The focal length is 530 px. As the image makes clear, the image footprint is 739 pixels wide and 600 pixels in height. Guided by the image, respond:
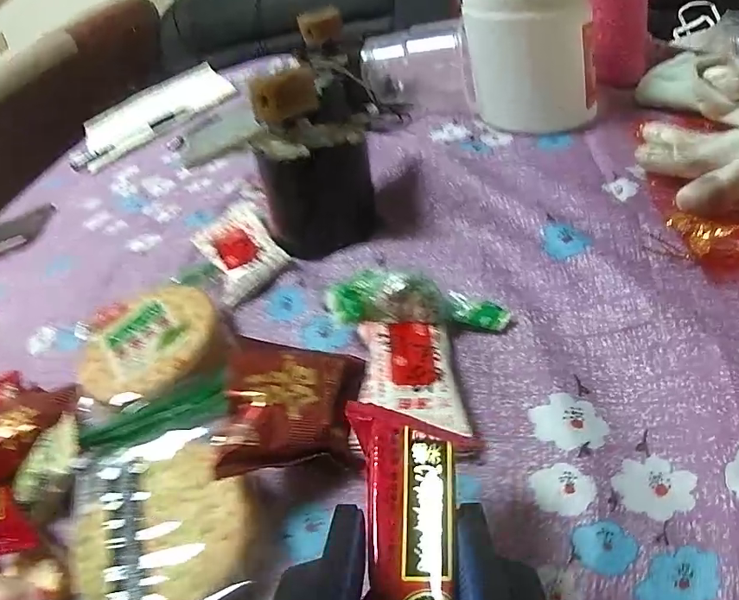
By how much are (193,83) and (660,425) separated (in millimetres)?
668

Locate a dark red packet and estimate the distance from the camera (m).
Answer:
(288, 405), 0.170 m

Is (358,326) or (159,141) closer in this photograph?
(358,326)

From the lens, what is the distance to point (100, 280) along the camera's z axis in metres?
0.323

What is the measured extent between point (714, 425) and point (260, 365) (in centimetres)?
15.8

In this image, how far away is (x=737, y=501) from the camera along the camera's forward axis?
12.4 centimetres

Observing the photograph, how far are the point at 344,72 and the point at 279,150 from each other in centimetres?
14.3

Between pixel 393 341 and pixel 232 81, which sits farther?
pixel 232 81

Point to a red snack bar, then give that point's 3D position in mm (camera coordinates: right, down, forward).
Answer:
(417,526), at (10, 49, 107)

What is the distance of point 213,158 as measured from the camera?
0.427 metres

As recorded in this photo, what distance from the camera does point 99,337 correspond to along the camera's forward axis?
0.244 metres

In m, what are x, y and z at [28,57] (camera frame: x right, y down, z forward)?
(-1.019, -0.767, 1.235)

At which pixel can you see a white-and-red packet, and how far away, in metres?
(413, 375), 0.182 metres

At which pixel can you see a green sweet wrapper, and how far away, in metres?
(404, 301), 0.204 metres

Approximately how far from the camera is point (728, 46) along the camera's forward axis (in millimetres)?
771

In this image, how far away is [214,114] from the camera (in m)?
0.530

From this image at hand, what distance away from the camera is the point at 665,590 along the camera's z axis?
0.117 meters

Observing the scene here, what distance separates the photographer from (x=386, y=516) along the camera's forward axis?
0.357ft

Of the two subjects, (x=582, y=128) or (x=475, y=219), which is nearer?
(x=475, y=219)

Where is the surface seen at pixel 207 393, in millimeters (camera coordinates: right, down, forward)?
(-65, 36, 203)

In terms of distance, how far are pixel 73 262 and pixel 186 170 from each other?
12.5 centimetres
